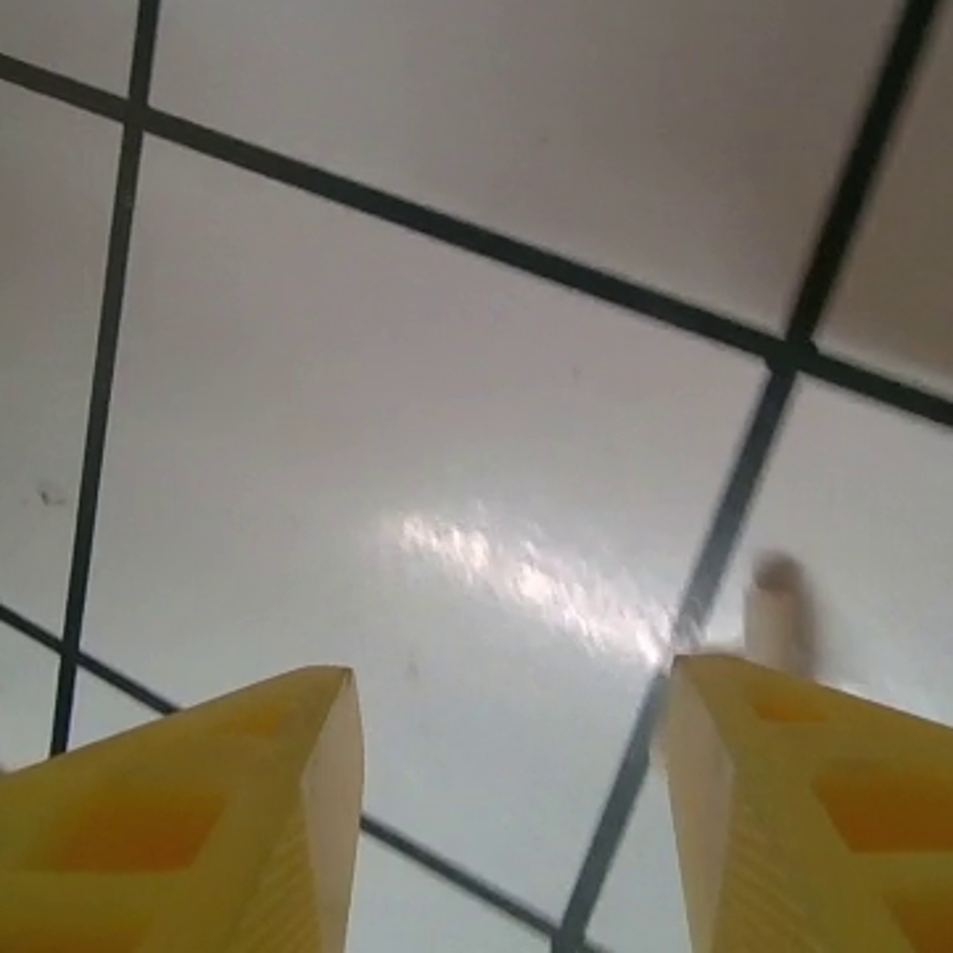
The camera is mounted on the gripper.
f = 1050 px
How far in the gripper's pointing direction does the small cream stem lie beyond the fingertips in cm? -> 3.5
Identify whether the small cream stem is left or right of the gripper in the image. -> right
